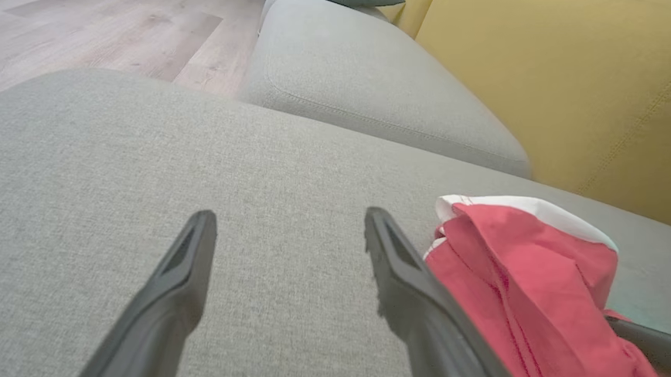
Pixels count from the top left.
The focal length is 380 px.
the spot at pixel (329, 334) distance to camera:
8.4 inches
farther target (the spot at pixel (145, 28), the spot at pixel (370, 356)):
The spot at pixel (145, 28)
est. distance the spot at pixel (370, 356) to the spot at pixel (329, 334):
1.0 inches
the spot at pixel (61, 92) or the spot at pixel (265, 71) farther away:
The spot at pixel (265, 71)
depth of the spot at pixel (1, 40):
42.9 inches
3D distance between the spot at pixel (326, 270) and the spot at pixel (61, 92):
12.2 inches
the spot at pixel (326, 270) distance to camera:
9.8 inches
